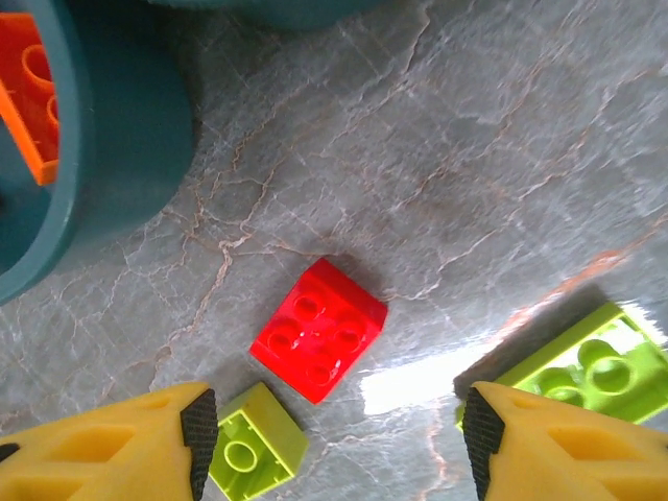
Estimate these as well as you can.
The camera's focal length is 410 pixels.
- Please report the distance between the fingertips and the square red brick at x=318, y=346.
[1] 2.1 cm
[2] 4.3 cm
[3] 3.0 cm
- 2
- Please report the distance between the fingertips and the long lime brick at x=579, y=365.
[1] 14.2 cm
[2] 8.3 cm
- 2
- Please report the distance between the fingertips and the small lime square brick at x=252, y=452.
[1] 5.2 cm
[2] 8.0 cm
[3] 12.1 cm
- 2
